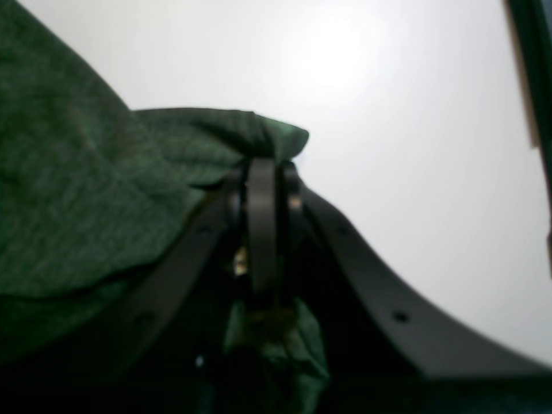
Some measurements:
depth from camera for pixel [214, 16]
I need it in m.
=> 0.125
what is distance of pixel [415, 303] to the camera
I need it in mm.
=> 62
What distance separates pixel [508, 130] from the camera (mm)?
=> 161
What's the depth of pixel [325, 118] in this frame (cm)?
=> 13.8
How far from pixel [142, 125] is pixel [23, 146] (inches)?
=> 1.4
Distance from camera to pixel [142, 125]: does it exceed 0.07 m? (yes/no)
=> Yes.
